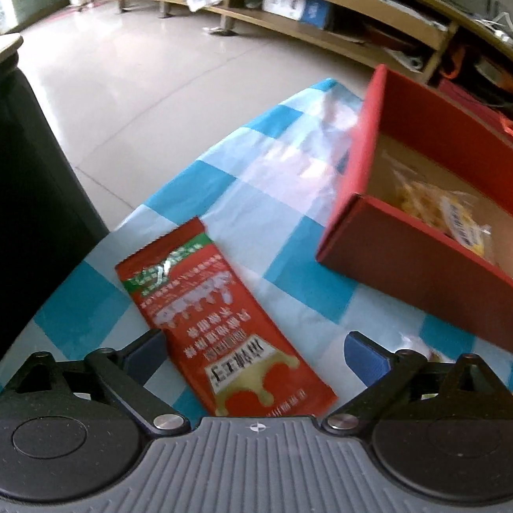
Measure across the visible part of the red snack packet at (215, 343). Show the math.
Physical span ≈ 5.6 cm
Edge pixels: (179, 372), (261, 307)
Span in pixels = √((261 - 179)² + (372 - 307)²) = 105 px
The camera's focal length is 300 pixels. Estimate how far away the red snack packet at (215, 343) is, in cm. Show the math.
Depth = focal length × physical span / span in pixels = 300 × 5.6 / 105 = 16.0 cm
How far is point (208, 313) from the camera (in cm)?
15.6
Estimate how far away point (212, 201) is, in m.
0.197
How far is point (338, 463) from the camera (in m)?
0.046
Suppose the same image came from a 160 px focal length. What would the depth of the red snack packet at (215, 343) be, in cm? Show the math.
Depth = focal length × physical span / span in pixels = 160 × 5.6 / 105 = 8.5 cm
